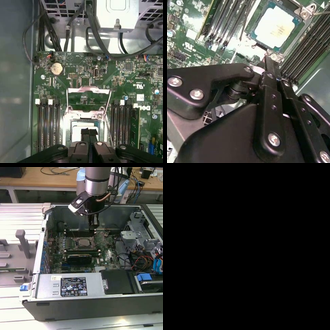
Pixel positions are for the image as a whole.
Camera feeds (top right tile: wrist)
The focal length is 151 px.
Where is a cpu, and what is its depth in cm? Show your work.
Pixel: (274, 25)
Opposite edges: (264, 43), (285, 11)
Apparent size = sqrt((285 - 264)^2 + (43 - 11)^2) = 38 px
True size ≈ 4.9 cm
Distance from the camera = focal length * true size / apparent size = 151 * 4.9 / 38 = 19.5 cm
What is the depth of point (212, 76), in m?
0.087
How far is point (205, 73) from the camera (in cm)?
8.5
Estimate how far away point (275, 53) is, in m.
0.223
